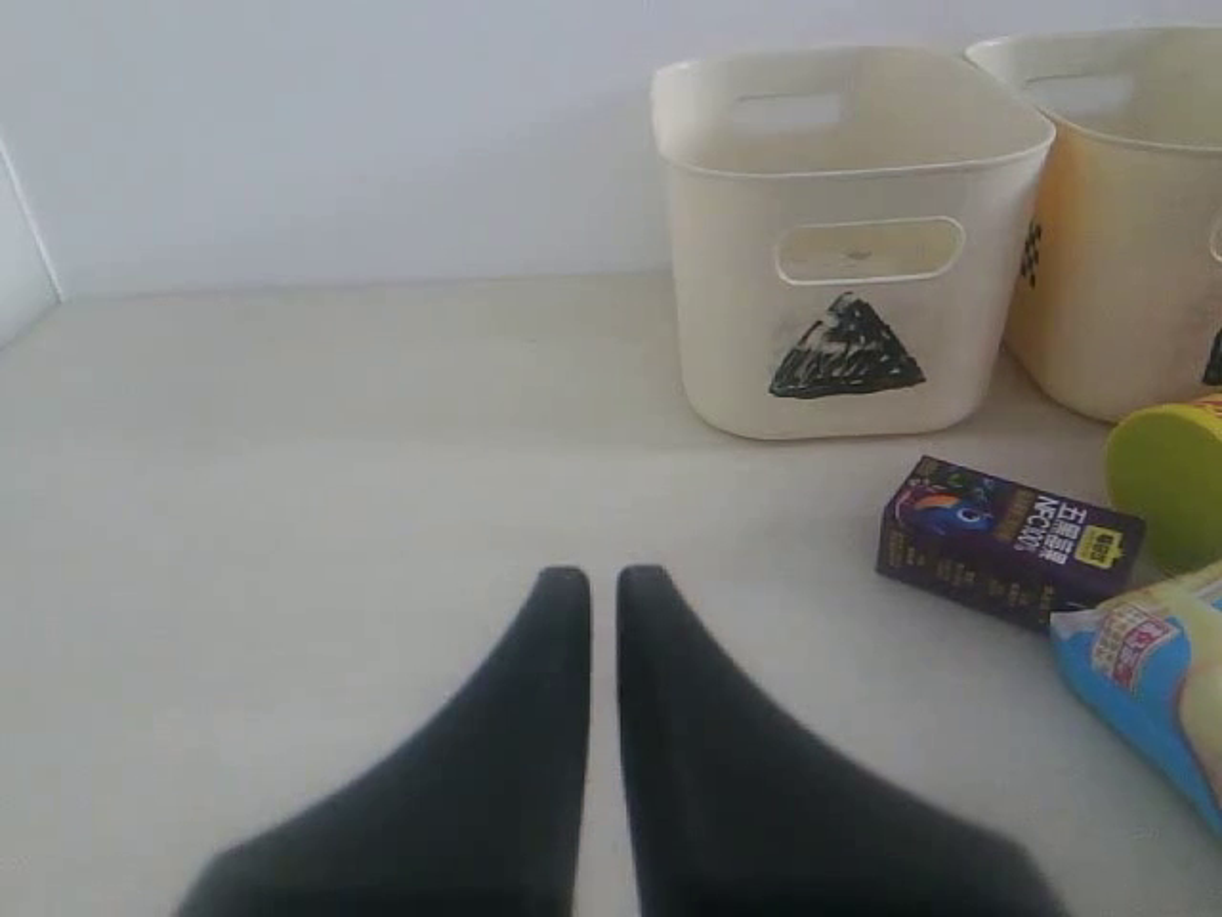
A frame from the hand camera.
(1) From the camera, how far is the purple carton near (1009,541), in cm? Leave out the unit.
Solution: 36.0
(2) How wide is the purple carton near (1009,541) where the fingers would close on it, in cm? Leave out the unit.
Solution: 5.5
